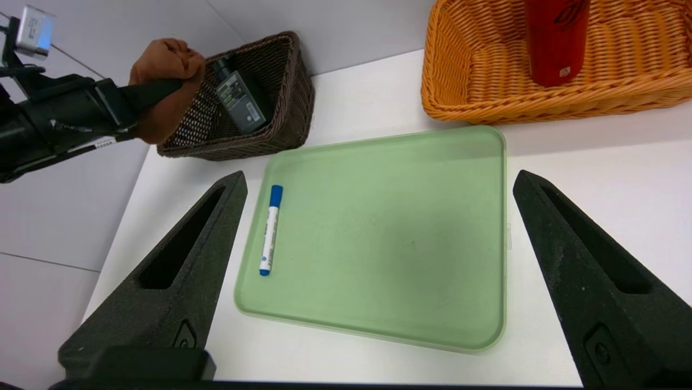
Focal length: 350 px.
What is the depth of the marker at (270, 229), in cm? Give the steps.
Actual span ≈ 14.4 cm
Edge pixels: (264, 275), (277, 185)
Apparent span = √((277 - 264)² + (275 - 185)²) = 91 px
Distance = focal length · actual span / apparent span = 350 · 14.4 / 91 = 55.4 cm
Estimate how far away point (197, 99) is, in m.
0.696
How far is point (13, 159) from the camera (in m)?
0.336
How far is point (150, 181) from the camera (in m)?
0.799
